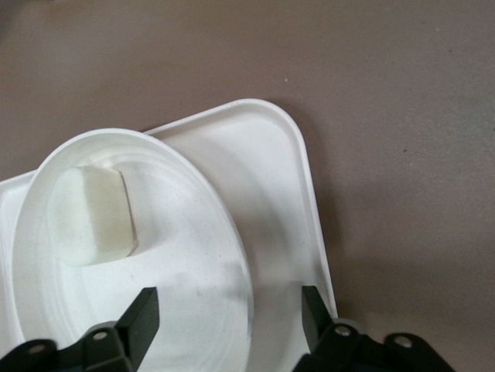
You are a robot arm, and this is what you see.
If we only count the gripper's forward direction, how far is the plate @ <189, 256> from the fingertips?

0.031 m

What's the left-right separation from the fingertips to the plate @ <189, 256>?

Left: 0.027 m

